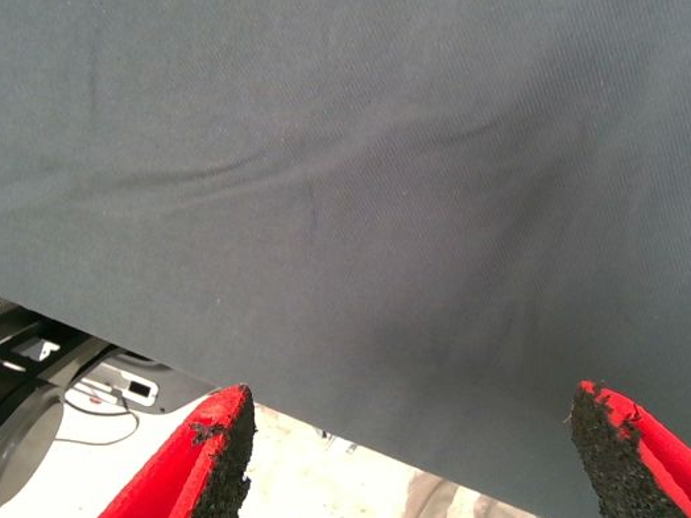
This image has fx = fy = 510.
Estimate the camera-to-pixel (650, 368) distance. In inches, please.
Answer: 7.4
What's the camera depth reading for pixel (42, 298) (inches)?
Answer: 7.9
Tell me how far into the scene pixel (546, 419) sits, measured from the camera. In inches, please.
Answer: 8.0
